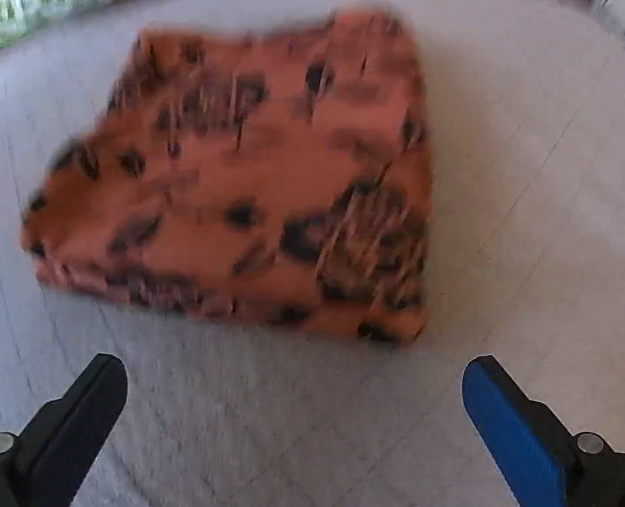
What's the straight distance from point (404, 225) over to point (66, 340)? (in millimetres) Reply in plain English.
Looks like 200 mm.
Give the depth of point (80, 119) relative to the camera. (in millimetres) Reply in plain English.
Maybe 333 mm.
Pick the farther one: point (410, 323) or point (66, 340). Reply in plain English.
The more distant is point (66, 340).
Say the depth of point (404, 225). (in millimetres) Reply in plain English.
It's 173 mm away.
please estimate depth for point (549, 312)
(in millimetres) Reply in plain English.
201 mm from the camera.
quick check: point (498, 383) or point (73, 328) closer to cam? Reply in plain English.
Looks like point (498, 383).
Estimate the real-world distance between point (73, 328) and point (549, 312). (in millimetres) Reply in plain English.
278 mm
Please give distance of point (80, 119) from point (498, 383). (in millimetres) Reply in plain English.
About 400 mm apart.
